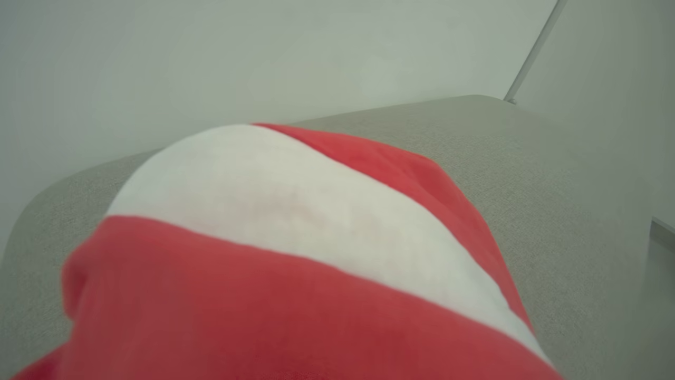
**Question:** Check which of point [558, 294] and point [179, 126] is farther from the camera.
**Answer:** Point [179, 126] is the more distant one.

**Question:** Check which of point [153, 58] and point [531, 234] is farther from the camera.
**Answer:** Point [153, 58] is the more distant one.

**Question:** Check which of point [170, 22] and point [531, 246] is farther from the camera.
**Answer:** Point [170, 22] is the more distant one.

